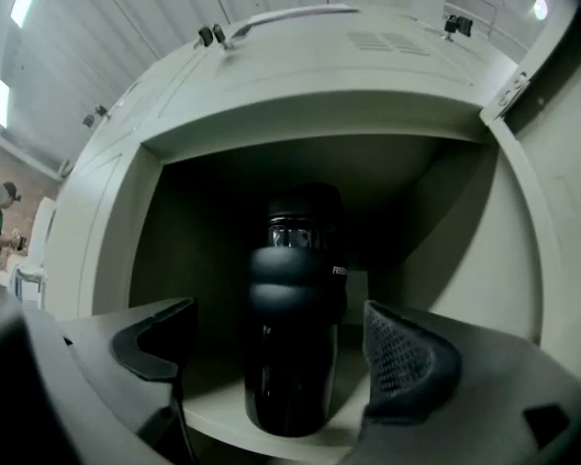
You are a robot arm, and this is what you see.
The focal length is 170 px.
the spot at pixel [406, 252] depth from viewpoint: 227mm
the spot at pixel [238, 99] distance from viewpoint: 82mm
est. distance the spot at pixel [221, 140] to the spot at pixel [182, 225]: 94mm
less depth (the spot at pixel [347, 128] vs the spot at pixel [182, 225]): the spot at pixel [347, 128]
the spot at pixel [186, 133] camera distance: 91mm
